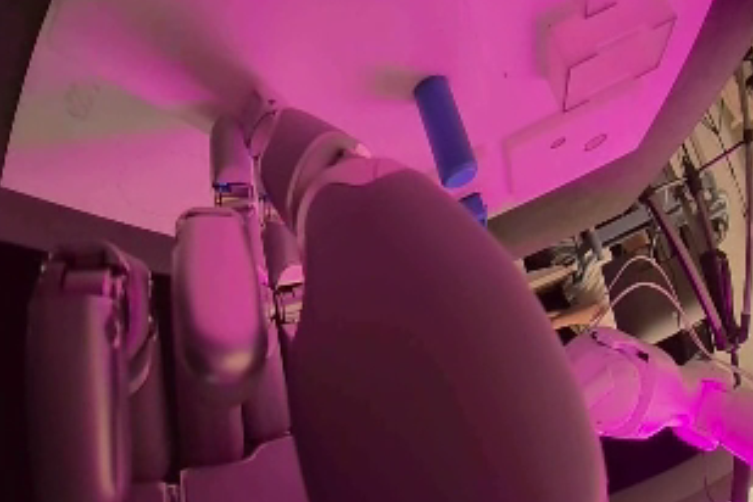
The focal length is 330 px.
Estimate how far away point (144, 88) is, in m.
0.112
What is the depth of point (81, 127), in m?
0.114
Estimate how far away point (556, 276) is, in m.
1.372
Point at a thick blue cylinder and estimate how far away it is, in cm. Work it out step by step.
Pixel: (454, 162)
Opposite edges: (427, 80), (462, 184)
Size in the image = sqrt((462 - 427)^2 + (184 - 80)^2) = 110 px
True size: about 4.1 cm
Distance = focal length * true size / size in the image = 330 * 4.1 / 110 = 12.3 cm
